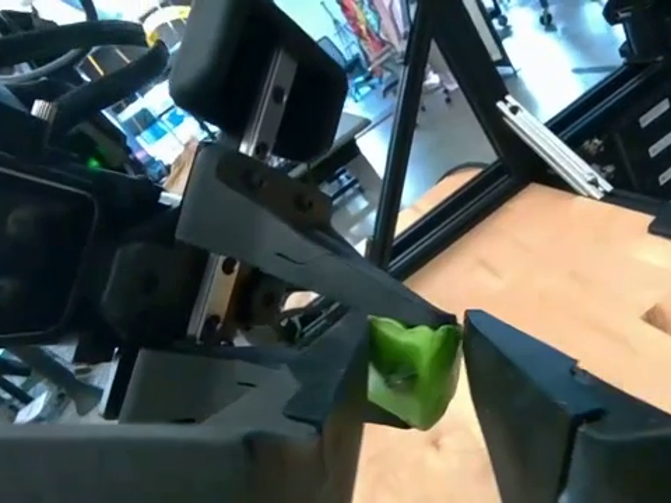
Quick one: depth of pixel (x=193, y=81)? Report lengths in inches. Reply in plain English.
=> About 5.3 in from the camera.
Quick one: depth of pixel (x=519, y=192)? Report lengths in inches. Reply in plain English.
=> About 20.4 in from the camera.
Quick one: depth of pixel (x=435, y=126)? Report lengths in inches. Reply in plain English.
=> About 141.6 in from the camera.
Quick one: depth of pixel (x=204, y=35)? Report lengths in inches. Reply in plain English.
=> About 5.3 in from the camera.
